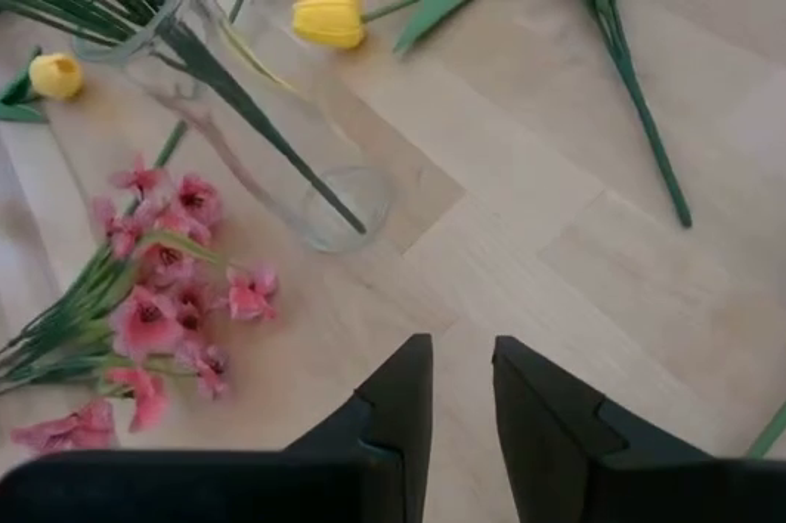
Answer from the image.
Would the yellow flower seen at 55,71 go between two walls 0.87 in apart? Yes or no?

No.

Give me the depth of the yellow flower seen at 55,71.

Approximately 37.6 cm.

